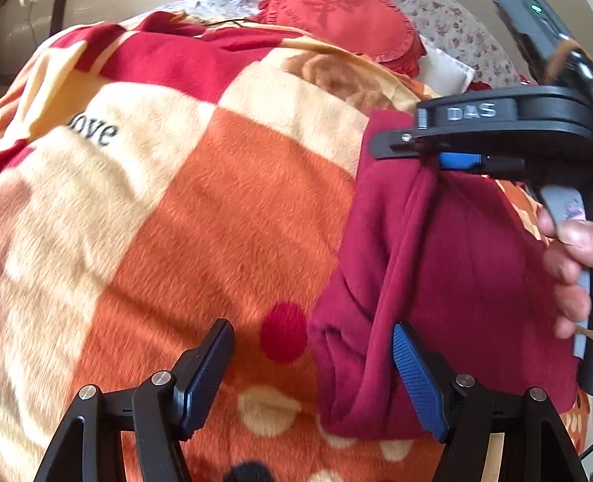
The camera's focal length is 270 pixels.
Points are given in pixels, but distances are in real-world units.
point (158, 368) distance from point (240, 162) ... 13 cm
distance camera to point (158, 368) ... 10 cm
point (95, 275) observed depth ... 10 cm
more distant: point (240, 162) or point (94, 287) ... Point (240, 162)
